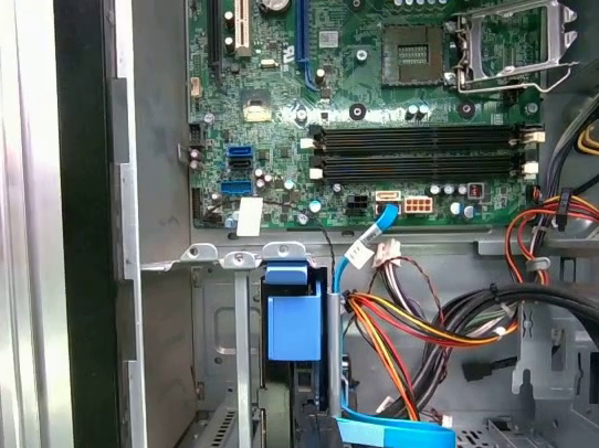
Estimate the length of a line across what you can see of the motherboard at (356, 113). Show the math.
True size ≈ 24.3 cm
Edge pixels: (189, 113), (540, 113)
Size in the image = 540 - 189 = 351 px
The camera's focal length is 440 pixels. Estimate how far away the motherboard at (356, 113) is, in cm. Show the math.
Depth = focal length * true size / size in the image = 440 * 24.3 / 351 = 30.5 cm
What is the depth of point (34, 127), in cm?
33.9
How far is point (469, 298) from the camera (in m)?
0.276
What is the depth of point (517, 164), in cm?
28.9
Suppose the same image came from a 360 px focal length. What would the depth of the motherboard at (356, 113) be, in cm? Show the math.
Depth = focal length * true size / size in the image = 360 * 24.3 / 351 = 24.9 cm
